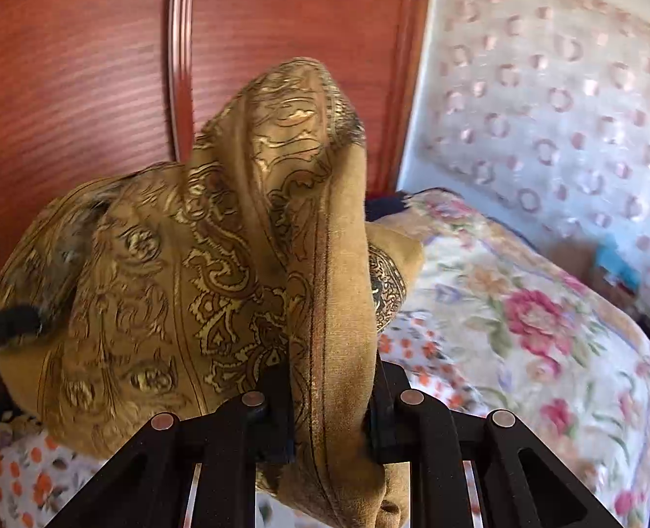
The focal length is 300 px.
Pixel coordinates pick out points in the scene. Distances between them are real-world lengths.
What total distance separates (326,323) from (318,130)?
82 millimetres

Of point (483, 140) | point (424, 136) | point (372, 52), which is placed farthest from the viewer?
point (424, 136)

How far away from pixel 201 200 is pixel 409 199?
38.84 inches

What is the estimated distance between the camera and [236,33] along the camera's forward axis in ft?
1.48

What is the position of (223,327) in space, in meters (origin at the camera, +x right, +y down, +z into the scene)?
(-0.042, 0.026, 0.119)

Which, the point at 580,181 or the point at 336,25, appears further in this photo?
the point at 580,181

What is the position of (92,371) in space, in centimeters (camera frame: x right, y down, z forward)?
(-10.9, 5.0, 10.3)

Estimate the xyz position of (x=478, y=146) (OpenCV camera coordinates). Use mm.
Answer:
(850, -656, 1444)

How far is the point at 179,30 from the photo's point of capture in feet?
1.26

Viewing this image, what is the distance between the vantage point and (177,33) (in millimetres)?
387

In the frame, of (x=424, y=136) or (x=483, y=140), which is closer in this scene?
(x=483, y=140)

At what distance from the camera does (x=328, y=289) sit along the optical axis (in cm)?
8.7

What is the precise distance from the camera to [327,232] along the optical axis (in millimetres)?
94

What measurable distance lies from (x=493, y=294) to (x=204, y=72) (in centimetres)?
86.0

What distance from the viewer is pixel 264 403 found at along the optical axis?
0.254ft

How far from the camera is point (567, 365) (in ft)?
1.75

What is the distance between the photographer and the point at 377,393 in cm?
8.3

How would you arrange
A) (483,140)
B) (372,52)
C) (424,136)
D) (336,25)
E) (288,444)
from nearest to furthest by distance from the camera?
(288,444) < (336,25) < (372,52) < (483,140) < (424,136)

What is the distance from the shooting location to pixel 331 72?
0.65 m

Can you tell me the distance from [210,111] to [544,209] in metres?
1.59

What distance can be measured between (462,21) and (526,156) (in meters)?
0.83

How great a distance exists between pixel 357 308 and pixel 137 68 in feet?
1.96

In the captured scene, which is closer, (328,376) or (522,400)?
(328,376)
